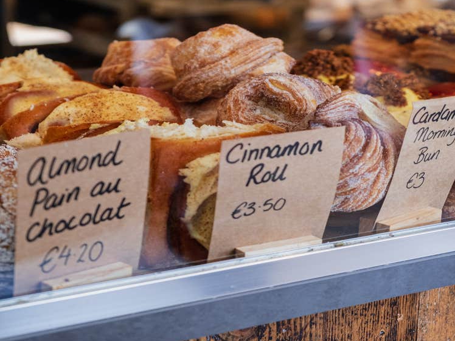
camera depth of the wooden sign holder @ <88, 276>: 75.8 centimeters
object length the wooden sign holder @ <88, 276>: 5.8 centimeters
